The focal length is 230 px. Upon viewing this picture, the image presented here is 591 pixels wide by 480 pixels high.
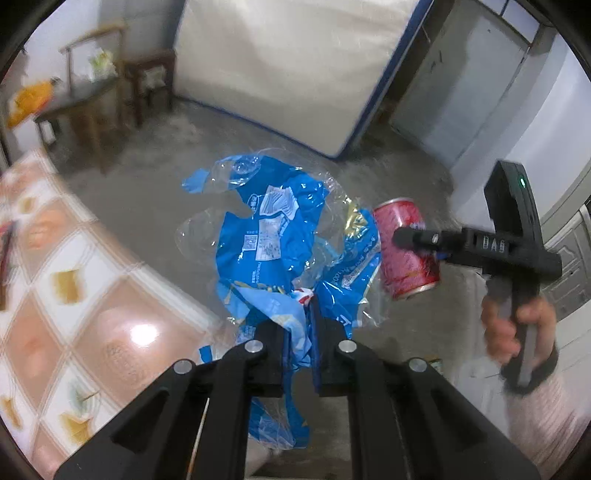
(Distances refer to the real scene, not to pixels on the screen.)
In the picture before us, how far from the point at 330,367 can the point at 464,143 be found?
274.6cm

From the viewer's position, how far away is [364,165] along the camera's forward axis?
52.30 inches

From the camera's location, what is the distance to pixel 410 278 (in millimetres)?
191

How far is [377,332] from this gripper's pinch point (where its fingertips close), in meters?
0.751

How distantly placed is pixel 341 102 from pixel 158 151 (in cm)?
96.1

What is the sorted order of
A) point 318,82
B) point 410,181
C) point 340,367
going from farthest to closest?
1. point 410,181
2. point 318,82
3. point 340,367

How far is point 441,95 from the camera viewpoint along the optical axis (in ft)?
5.096

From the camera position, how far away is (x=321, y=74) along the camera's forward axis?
2.937 feet

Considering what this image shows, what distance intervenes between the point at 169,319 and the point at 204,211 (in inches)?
28.27

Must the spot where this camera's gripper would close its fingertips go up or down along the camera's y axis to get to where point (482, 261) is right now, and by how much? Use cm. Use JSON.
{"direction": "up", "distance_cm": 2.4}

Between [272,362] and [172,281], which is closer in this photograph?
[272,362]

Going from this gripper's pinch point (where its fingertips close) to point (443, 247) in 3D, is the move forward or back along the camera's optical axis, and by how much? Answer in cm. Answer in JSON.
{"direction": "forward", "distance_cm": 3.2}

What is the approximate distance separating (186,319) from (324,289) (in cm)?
11.8

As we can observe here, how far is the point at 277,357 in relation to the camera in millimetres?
78

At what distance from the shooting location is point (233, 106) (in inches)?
47.57

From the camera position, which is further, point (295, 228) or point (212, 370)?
point (295, 228)

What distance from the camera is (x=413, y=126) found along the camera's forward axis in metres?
1.930

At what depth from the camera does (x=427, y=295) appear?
36.10 inches

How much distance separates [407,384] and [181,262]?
73.5 centimetres

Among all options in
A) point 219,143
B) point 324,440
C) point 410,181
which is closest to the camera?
point 324,440

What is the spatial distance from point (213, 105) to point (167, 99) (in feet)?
1.074

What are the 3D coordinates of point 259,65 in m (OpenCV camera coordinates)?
(-0.196, -1.026, 0.956)

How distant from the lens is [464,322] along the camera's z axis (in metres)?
0.899

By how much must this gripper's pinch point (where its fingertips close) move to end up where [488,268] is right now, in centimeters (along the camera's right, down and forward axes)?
(15.6, -1.9, 0.3)

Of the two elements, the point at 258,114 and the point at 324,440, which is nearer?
the point at 324,440

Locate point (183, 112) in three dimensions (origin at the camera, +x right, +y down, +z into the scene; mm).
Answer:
(-730, -893, 1171)

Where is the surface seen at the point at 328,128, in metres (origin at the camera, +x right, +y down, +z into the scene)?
(0.182, -0.652, 1.107)
